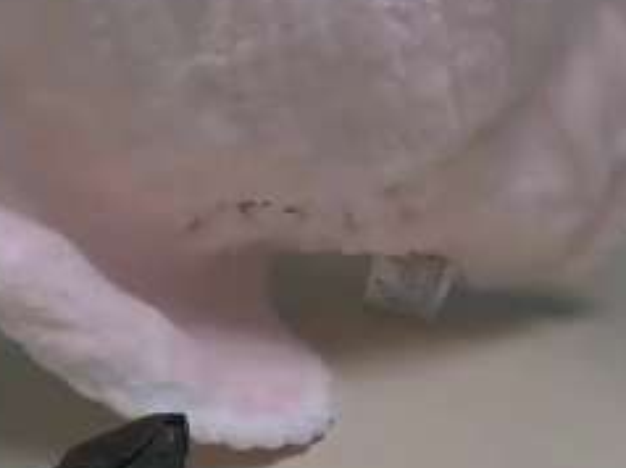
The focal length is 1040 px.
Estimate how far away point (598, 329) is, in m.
0.339
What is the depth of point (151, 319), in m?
0.246
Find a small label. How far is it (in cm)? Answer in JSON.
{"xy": [403, 285], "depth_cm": 32.2}
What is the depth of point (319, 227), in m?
0.267
